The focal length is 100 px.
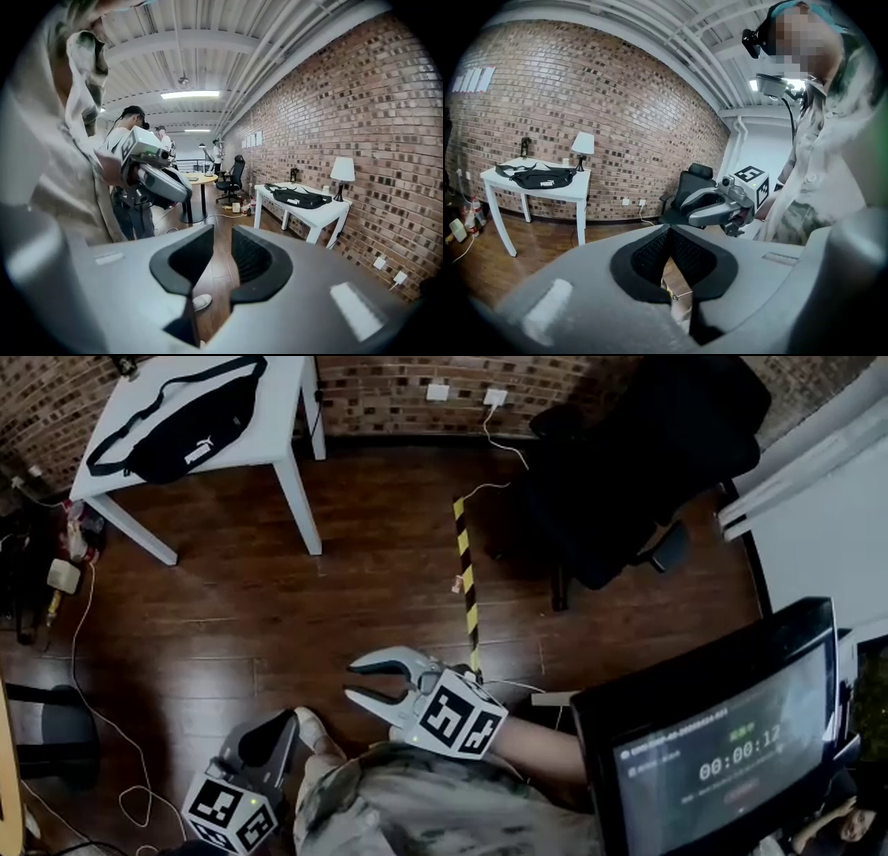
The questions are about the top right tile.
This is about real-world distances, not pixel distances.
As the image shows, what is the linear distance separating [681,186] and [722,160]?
5.588 feet

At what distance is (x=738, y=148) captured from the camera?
2035 mm

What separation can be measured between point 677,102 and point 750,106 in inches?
56.43

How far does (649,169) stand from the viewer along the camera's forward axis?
4.577 ft

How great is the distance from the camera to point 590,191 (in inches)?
40.65

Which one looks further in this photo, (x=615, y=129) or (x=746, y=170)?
(x=615, y=129)

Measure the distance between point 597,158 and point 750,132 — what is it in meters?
2.88

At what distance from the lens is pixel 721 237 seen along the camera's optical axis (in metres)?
0.07

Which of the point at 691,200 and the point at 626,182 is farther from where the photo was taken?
the point at 626,182

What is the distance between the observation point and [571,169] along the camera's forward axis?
2.378 feet

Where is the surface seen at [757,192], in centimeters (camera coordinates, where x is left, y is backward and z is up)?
(-17.1, -16.0, -3.3)

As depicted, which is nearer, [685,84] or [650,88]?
[650,88]

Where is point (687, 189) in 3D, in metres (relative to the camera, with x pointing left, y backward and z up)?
(-0.270, -1.397, -0.187)

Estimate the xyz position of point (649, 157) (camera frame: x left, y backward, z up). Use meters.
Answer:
(0.240, -1.355, 0.230)

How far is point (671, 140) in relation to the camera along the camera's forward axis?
4.845 feet

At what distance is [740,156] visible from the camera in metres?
2.00

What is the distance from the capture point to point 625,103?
98.5cm

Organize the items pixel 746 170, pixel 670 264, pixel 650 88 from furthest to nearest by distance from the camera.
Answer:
pixel 650 88 → pixel 670 264 → pixel 746 170

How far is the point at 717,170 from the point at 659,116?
193.2cm

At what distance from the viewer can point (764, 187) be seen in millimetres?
164

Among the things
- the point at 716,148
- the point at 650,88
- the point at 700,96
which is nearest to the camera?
the point at 650,88

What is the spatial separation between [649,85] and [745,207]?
1.52 meters

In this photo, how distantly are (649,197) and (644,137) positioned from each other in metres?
0.84
